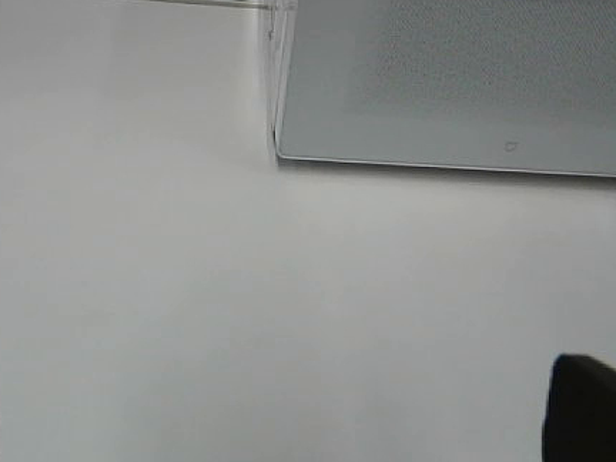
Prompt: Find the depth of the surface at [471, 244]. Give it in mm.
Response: Roughly 495 mm

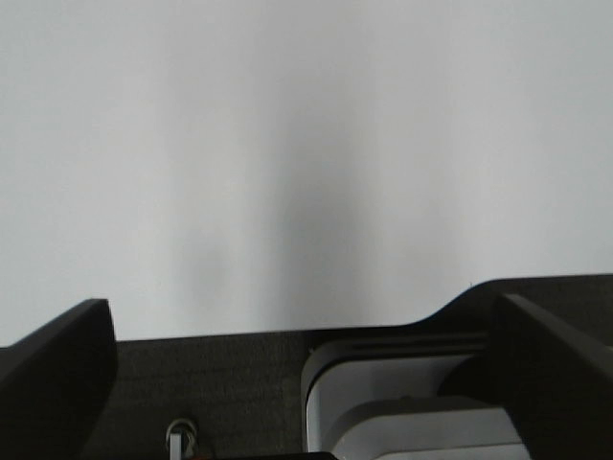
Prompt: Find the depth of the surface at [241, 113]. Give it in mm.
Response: Roughly 271 mm

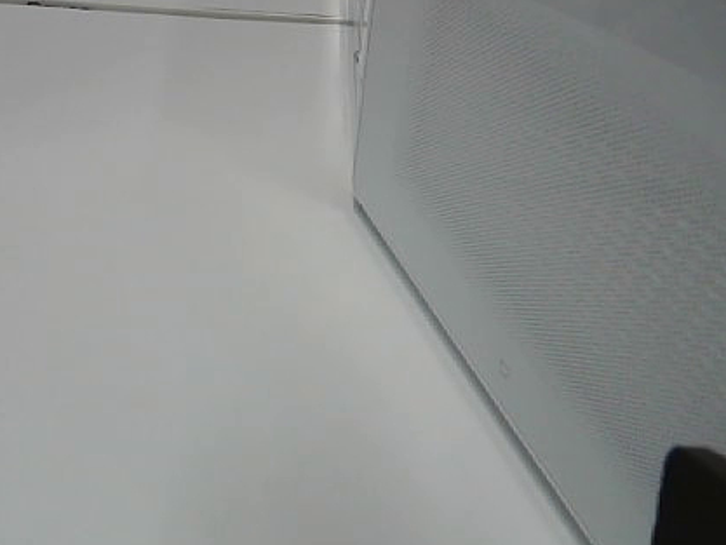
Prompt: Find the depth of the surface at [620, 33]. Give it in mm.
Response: Roughly 290 mm

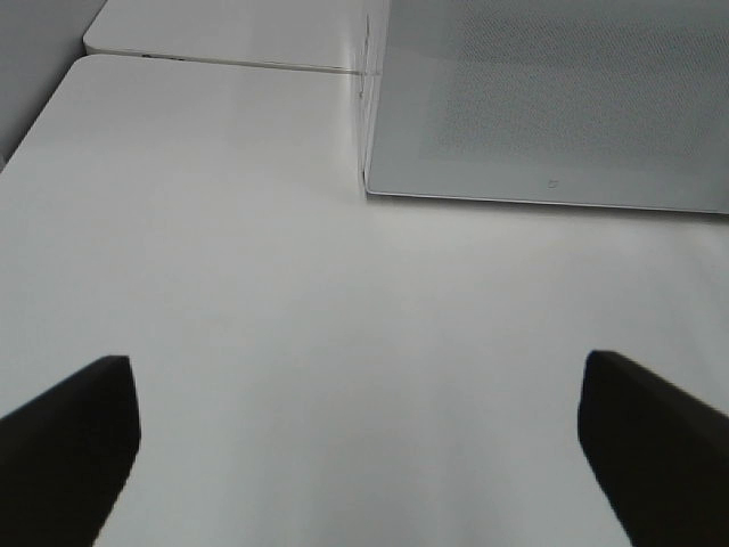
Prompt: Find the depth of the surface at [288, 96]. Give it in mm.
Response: Roughly 638 mm

